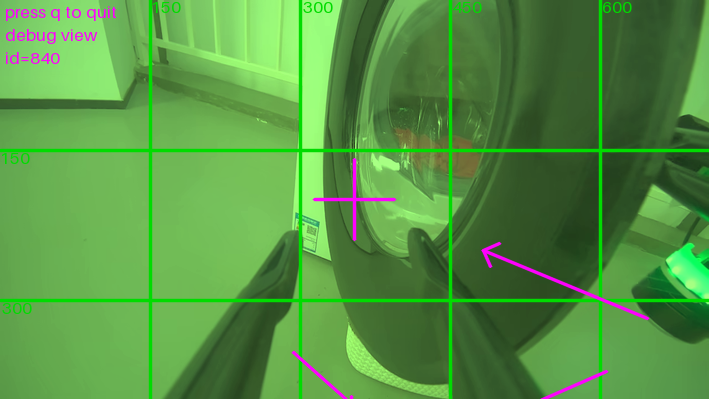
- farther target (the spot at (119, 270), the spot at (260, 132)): spot at (260, 132)
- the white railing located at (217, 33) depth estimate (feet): 4.1
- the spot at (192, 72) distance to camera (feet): 4.7
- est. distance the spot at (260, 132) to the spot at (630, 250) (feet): 6.0
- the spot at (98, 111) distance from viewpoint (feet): 3.7
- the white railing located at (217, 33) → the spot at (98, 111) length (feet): 2.1
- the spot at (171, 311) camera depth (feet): 1.8
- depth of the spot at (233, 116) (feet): 4.4
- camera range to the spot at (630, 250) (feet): 4.0
